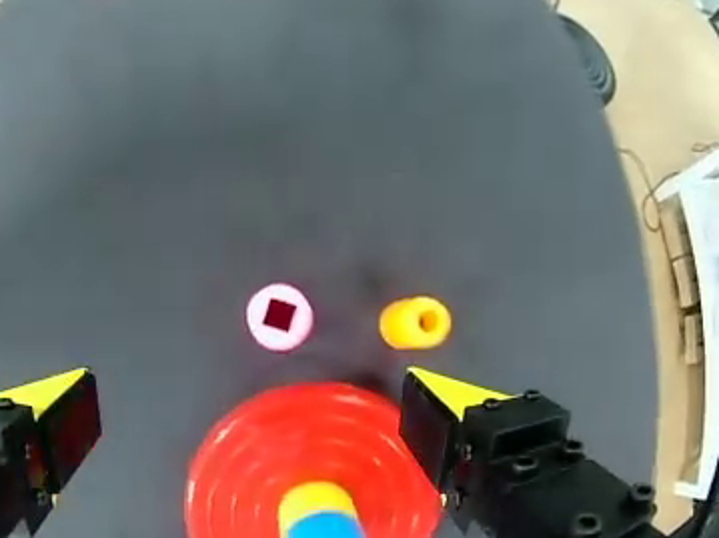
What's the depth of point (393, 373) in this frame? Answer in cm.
The depth is 28.6 centimetres.
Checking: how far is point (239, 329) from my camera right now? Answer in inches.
The depth is 10.8 inches.
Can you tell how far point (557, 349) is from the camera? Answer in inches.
Close to 12.2 inches.
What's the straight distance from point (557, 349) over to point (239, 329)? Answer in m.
I'd say 0.245 metres.
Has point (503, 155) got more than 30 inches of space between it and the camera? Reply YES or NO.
NO.
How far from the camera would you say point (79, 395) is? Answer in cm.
Point (79, 395) sits about 8.9 centimetres away.
